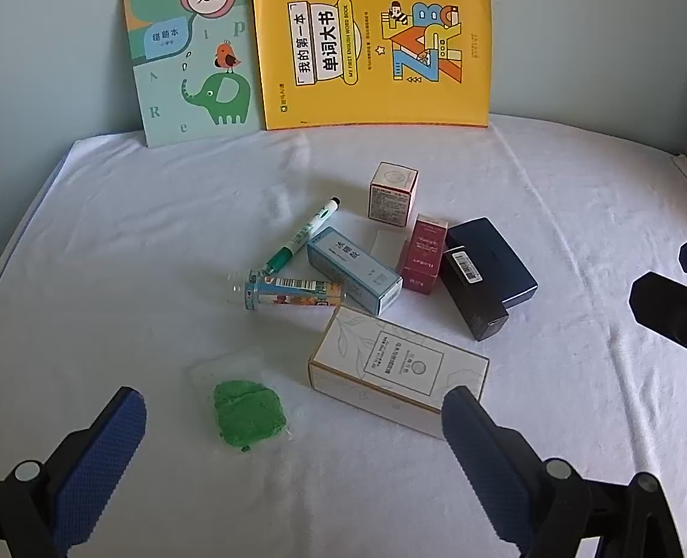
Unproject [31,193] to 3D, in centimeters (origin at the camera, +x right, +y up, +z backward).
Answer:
(-62.6, 19.2, -53.6)

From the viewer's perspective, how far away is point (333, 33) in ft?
1.277

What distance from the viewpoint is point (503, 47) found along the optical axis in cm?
45.3

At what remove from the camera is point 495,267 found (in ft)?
0.969

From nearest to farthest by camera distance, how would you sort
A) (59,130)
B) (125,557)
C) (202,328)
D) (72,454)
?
1. (72,454)
2. (125,557)
3. (202,328)
4. (59,130)

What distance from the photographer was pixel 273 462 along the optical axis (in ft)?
0.702

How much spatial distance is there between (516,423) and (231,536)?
21.2 centimetres

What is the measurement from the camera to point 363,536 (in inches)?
7.19

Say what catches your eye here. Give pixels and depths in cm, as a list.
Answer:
- black box (473, 292): 27.6 cm
- red box (425, 262): 29.1 cm
- dark blue case (497, 262): 29.8 cm
- green marker (303, 234): 32.3 cm
- small white box (392, 193): 32.4 cm
- pale blue box (353, 270): 28.2 cm

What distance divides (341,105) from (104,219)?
33.6 centimetres

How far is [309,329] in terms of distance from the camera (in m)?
0.276

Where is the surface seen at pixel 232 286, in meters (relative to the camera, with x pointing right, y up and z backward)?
(-0.092, -0.005, -0.297)

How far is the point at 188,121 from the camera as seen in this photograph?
43.2 cm

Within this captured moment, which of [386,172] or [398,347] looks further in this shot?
[386,172]

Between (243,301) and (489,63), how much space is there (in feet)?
1.487

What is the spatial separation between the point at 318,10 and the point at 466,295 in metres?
0.375

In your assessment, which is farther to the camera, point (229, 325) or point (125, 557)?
point (229, 325)

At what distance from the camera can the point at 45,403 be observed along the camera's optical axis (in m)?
0.234
